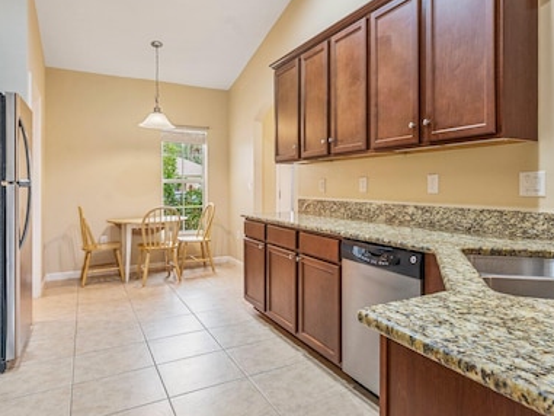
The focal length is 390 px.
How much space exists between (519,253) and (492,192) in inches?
22.0

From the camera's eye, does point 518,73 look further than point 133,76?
No

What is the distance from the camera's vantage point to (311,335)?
2.58m

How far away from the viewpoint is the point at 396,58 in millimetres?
2237

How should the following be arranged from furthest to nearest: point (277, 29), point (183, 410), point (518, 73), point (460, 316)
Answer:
point (277, 29)
point (183, 410)
point (518, 73)
point (460, 316)

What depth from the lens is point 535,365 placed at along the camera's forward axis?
1.80 ft

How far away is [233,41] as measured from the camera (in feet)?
15.4

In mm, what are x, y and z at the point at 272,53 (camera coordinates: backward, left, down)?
(-4438, 23, -1760)

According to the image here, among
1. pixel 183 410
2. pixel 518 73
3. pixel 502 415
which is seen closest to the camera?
pixel 502 415

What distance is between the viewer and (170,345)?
9.66 ft

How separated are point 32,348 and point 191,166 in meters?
3.30

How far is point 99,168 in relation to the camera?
17.2 feet

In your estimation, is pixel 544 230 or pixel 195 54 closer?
pixel 544 230

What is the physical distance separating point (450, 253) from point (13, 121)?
8.56 ft

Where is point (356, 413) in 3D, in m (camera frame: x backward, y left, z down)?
(-1.98, -0.42, 1.05)

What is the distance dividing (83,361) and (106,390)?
50cm

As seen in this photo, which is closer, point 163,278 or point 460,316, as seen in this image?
point 460,316

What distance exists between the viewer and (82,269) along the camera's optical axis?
509 centimetres

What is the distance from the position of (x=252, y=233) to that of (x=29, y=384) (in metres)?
1.72

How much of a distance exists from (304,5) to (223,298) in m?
3.03

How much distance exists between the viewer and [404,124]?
2192 mm

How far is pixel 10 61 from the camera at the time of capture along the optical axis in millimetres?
3276

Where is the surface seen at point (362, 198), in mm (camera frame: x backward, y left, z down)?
(-3017, -689, -77)
